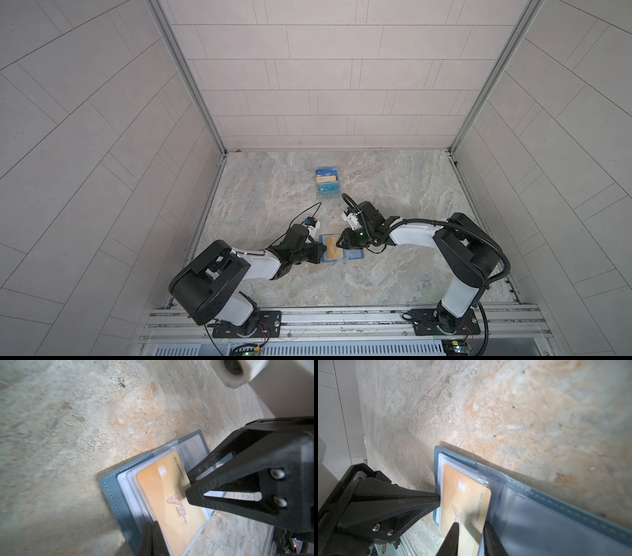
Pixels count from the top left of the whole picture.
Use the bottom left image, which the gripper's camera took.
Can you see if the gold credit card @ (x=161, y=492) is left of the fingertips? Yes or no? No.
